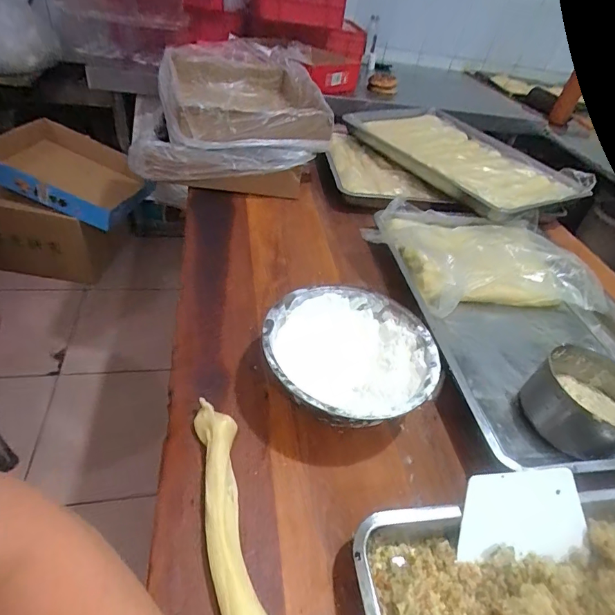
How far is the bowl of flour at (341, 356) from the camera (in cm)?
55.3
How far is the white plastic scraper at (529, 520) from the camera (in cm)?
43.1
